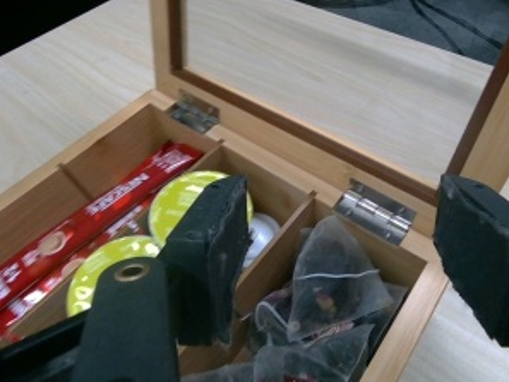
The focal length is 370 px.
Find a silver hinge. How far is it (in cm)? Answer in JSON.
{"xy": [367, 206], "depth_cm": 19.6}
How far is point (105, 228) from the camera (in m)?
0.219
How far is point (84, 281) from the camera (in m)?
0.176
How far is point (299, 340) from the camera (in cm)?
17.0
